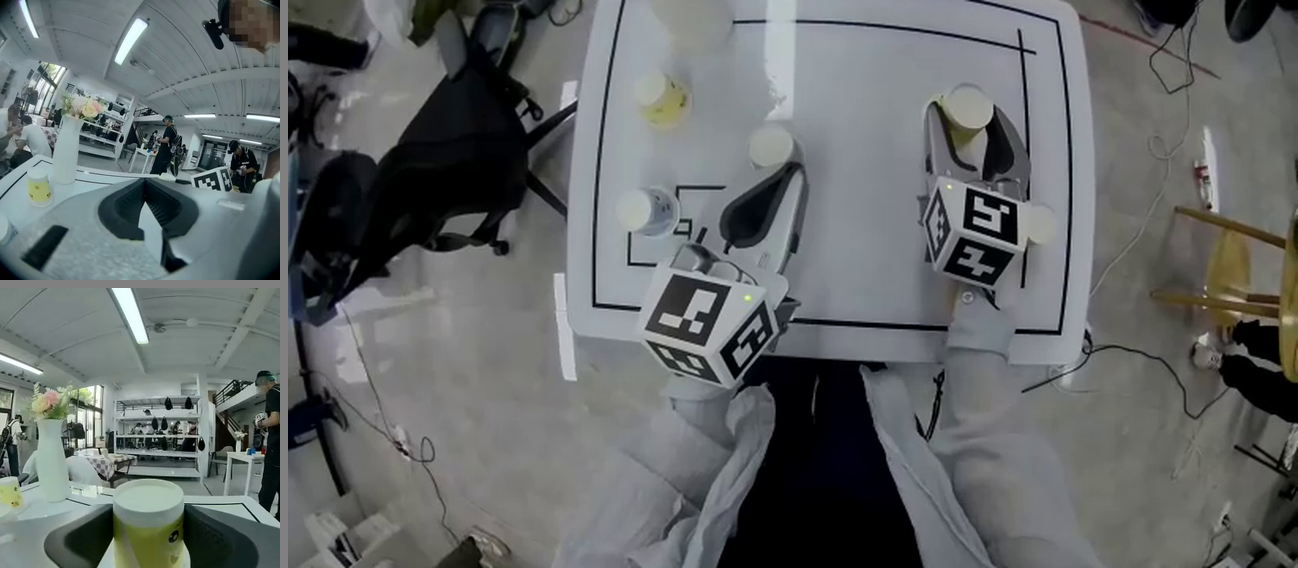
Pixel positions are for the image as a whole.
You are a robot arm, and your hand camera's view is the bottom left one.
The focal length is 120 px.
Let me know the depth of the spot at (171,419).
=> 276.1 cm
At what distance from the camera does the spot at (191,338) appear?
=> 209.8 cm
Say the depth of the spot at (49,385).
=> 400.3 cm
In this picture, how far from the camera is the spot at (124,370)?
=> 347.7 cm
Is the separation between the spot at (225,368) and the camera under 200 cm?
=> no
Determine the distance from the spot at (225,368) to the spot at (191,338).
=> 148.5 cm
